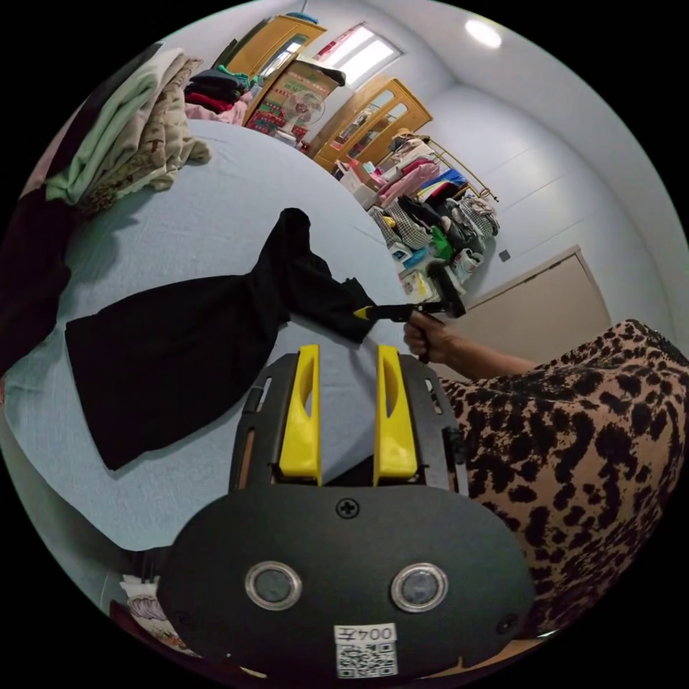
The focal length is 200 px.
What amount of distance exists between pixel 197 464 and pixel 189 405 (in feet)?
0.33

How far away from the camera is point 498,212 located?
2066 mm

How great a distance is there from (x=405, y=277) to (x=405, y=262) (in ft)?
0.80

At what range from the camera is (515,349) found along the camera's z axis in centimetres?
229.7

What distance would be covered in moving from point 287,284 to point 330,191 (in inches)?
32.82

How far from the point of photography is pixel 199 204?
0.39 m

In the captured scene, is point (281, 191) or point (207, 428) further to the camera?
point (281, 191)

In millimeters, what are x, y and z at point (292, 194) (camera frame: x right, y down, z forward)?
(-234, -660, 681)

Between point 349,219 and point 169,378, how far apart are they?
40.52 inches

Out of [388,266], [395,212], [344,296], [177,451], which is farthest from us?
[395,212]

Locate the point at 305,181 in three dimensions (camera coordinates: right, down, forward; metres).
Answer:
(-0.216, -0.857, 0.794)

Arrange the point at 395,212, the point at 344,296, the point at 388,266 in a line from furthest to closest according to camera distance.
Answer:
the point at 395,212 → the point at 388,266 → the point at 344,296

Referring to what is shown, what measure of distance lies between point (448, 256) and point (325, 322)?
258.0 cm

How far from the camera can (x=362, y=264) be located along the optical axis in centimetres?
81.9

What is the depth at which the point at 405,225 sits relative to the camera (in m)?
1.99

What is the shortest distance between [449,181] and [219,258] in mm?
3080

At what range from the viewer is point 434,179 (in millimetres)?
2206

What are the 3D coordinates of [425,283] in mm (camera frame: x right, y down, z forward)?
(1039, -910, 2506)

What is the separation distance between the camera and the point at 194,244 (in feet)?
1.18

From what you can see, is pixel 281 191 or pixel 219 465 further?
pixel 281 191

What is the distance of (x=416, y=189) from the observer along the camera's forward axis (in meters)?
2.38

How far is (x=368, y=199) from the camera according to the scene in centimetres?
269.8

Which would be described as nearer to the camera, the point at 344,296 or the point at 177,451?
the point at 177,451
